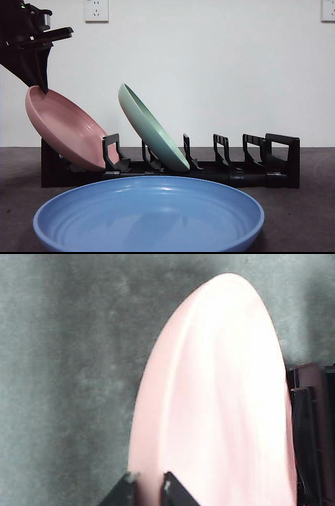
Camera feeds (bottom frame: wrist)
How far is the pink plate seen at column 226, row 410 from where the picture was taken in inches?
Close to 8.3 inches.
Given point column 246, row 373 and point column 78, row 361, return the one closer to the camera.
Point column 246, row 373 is closer.
Please verify whether the lens is less than 30 inches from point column 327, row 328. Write 1 for yes and 0 for no.
1
What depth does the camera see point column 152, row 317 at in inches?
Looks like 11.7 inches.
How far does the pink plate seen at column 226, row 410 sit from point column 262, row 502 in inches?
Around 2.7 inches, point to point.
Along the viewing direction, how far away is point column 262, row 502 in inches?
About 9.3 inches from the camera.
please estimate depth for point column 69, row 404
Report lengths in inches.
It's about 10.8 inches away.
